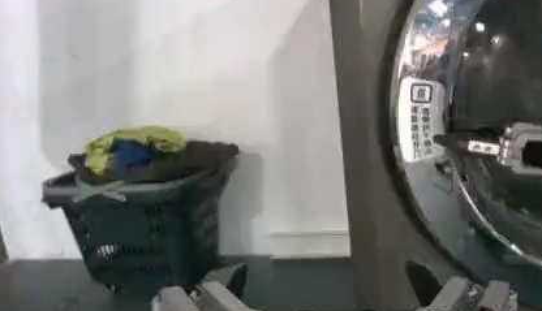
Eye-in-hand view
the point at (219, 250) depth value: 1.50 metres.
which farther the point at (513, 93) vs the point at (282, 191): The point at (282, 191).
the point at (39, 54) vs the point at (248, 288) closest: The point at (248, 288).
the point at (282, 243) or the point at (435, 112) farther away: The point at (282, 243).
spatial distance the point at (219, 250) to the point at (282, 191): 0.32 metres.
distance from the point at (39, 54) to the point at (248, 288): 0.99 metres.
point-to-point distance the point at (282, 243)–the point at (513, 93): 1.02 metres.
